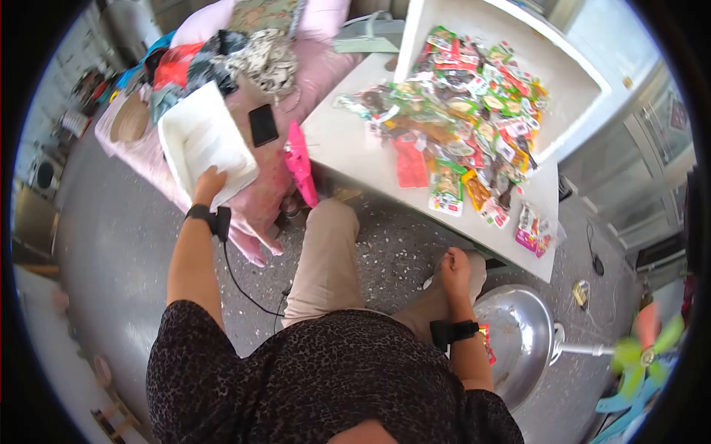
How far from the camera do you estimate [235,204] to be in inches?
20.49

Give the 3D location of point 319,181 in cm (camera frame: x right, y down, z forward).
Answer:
(-11.0, -12.0, 64.8)

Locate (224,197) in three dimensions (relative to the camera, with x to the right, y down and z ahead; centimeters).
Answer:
(-33.1, -6.2, 49.3)

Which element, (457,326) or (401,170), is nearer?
(457,326)

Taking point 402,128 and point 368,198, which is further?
point 368,198

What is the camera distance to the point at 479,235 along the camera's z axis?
1.562 feet

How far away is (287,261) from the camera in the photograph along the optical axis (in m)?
0.889

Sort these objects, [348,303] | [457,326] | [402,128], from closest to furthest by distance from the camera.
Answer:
[457,326] → [348,303] → [402,128]

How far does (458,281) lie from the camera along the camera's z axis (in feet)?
1.372

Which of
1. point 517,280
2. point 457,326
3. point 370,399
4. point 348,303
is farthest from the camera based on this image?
point 517,280

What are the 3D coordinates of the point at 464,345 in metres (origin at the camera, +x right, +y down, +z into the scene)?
(0.206, 0.236, 0.355)

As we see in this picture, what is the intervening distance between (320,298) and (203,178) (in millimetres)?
380

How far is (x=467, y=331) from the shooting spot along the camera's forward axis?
0.367m

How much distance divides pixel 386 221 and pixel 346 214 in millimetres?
476

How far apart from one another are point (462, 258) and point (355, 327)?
0.905 feet

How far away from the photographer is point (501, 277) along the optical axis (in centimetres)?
90.5

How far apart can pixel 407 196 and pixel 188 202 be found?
21.70 inches

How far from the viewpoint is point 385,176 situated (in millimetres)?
501

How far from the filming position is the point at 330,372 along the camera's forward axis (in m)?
0.203

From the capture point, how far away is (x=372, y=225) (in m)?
0.955

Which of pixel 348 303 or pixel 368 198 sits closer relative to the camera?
pixel 348 303

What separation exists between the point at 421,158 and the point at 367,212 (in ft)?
1.577

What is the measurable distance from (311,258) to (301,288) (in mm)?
69
